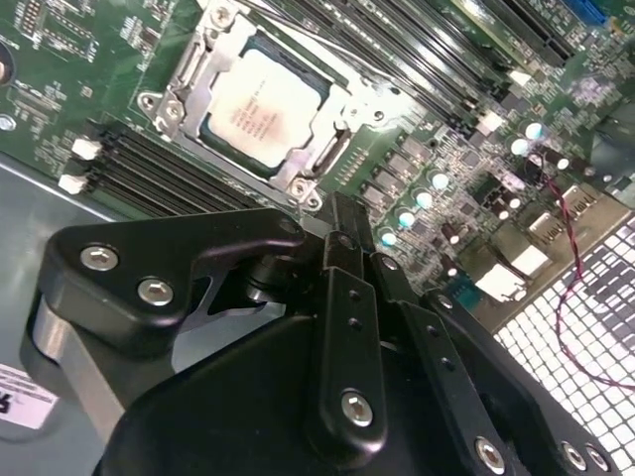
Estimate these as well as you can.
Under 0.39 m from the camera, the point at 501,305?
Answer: Yes.
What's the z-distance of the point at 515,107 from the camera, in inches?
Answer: 7.6 in, roughly.
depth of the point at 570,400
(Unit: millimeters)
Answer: 167 mm.
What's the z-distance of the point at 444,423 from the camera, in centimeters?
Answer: That's 6.9 cm.
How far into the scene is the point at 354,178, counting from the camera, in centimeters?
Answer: Its depth is about 20.9 cm.
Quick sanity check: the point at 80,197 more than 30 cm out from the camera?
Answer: No.
